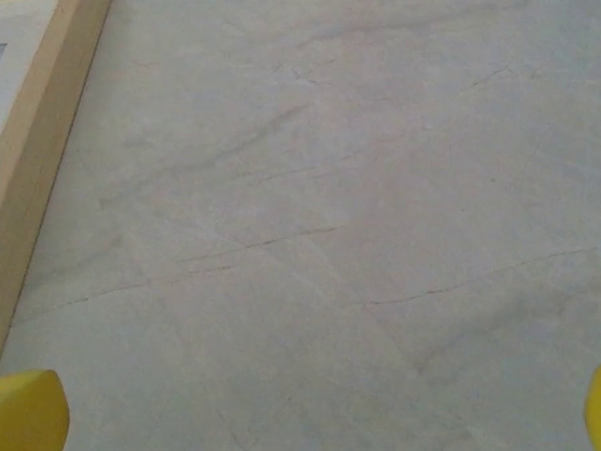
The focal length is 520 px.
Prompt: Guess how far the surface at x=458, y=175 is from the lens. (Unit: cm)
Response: Looks like 20.5 cm.

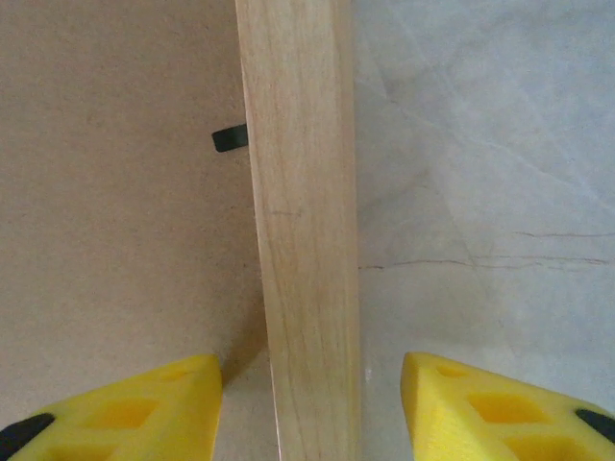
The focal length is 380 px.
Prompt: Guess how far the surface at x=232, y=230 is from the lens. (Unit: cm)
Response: Looks like 10.6 cm.

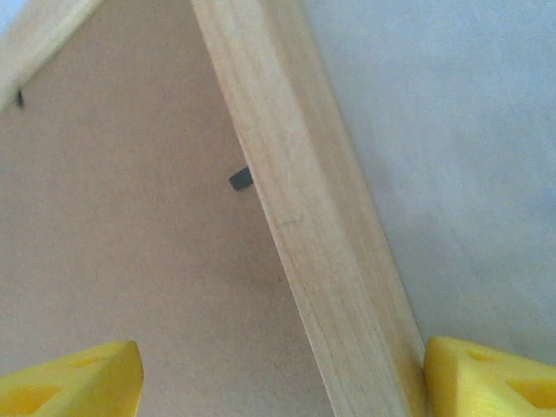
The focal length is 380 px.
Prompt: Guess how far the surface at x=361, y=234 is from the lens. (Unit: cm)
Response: Looks like 9.5 cm.

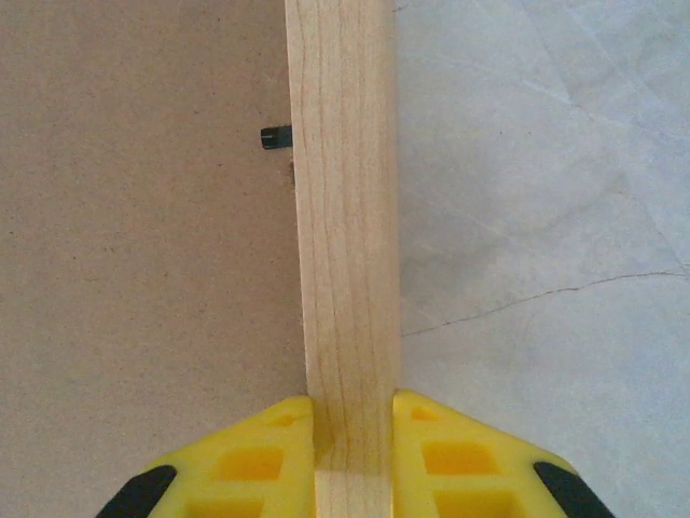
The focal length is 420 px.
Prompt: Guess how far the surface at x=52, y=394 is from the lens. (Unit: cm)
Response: Looks like 13.5 cm.

